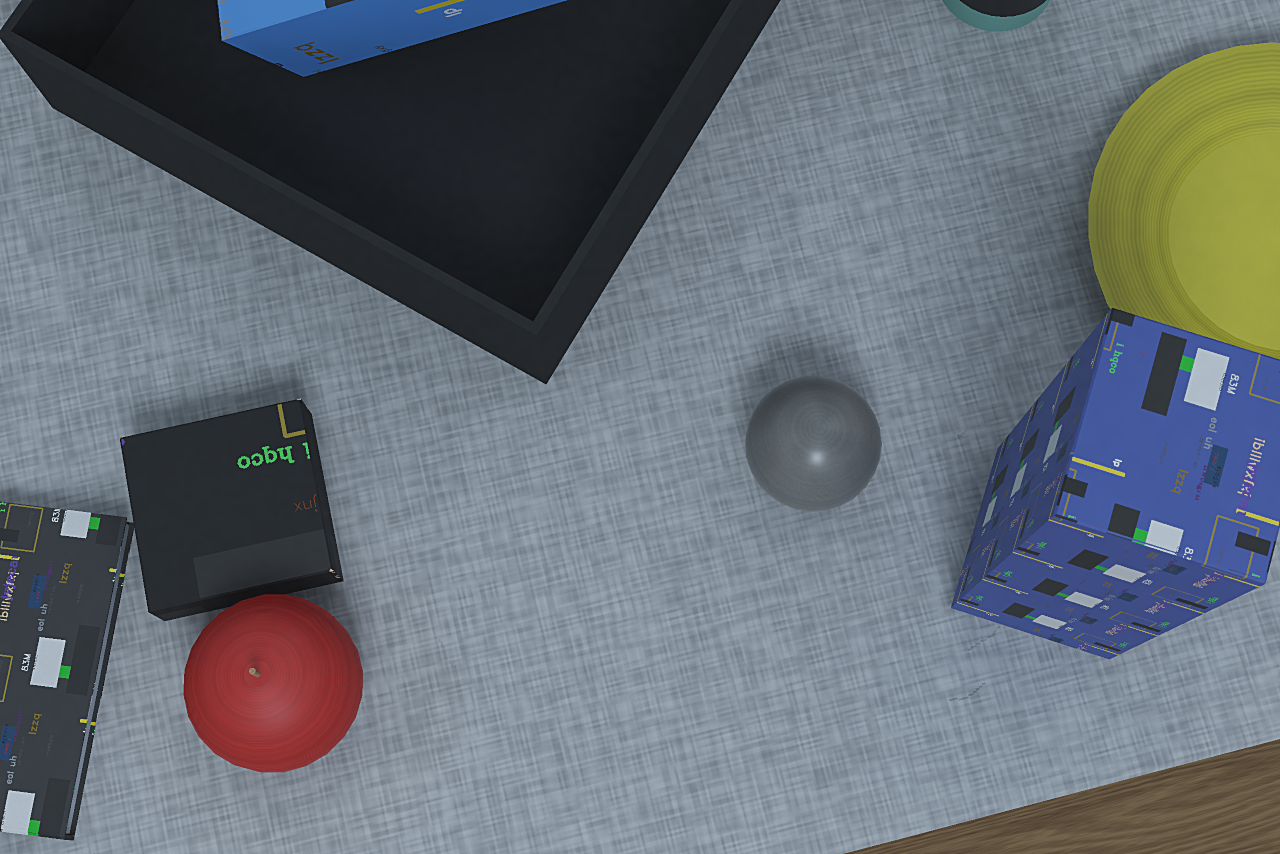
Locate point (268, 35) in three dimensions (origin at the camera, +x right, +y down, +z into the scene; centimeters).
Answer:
(-15.5, -16.4, 77.8)

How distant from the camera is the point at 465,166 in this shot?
83.3 cm

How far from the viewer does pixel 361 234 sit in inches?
29.48

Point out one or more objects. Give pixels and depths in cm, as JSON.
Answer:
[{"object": "ball", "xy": [813, 443], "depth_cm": 74.7}]

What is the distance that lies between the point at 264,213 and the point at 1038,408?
1.113ft

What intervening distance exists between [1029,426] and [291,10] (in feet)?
1.124

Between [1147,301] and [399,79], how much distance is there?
0.347 m

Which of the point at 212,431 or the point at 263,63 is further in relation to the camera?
the point at 263,63

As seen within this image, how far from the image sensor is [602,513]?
0.798 m

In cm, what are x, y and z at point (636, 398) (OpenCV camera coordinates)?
(-0.2, -1.2, 81.0)

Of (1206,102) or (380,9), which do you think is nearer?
(380,9)

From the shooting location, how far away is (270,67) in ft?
2.770

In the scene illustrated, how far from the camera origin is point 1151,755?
2.536 ft

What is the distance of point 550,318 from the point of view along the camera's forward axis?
746 mm

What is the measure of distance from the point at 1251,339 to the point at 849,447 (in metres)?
0.198

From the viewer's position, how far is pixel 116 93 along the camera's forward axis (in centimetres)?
76.4

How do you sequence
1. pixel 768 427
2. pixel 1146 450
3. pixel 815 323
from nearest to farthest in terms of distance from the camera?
pixel 1146 450 < pixel 768 427 < pixel 815 323

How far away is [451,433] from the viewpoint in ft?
2.645
